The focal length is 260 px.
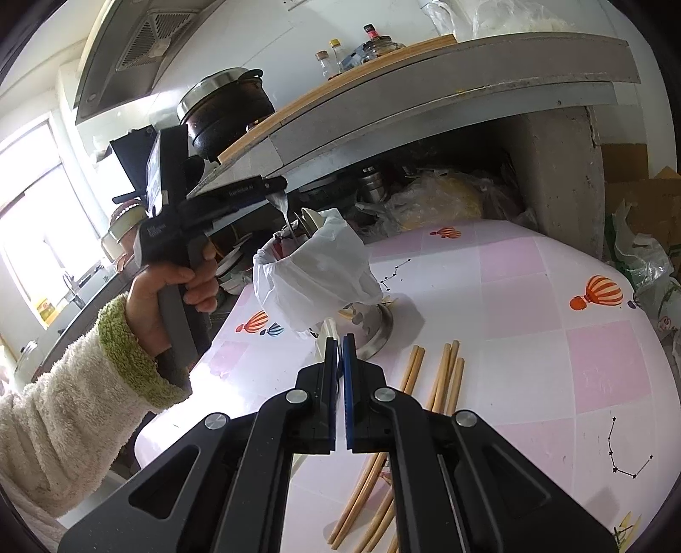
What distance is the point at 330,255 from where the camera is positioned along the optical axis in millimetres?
253

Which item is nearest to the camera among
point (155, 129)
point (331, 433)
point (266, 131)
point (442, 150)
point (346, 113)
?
point (331, 433)

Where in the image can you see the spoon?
(284,209)

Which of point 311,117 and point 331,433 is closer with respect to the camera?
point 331,433

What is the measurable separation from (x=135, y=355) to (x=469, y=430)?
0.26 m

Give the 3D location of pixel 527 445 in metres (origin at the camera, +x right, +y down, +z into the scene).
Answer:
(0.158, 0.137, 0.142)

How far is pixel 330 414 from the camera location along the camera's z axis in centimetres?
7.7

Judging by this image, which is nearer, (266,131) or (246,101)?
(266,131)

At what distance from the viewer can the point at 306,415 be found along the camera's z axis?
0.08 meters

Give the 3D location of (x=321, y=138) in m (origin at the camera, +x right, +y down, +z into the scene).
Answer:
(-0.023, -0.202, 0.333)

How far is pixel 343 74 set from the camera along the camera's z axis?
0.894 feet

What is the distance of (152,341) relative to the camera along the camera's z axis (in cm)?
19.8

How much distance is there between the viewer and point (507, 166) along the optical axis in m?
0.53

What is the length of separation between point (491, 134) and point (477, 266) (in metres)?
0.53

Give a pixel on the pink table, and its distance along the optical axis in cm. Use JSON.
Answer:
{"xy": [531, 340], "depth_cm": 21.4}

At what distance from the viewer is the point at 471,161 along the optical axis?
0.65 m

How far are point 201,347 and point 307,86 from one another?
3.018ft

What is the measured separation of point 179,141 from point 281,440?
23.6 centimetres

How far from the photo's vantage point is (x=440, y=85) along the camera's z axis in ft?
0.76
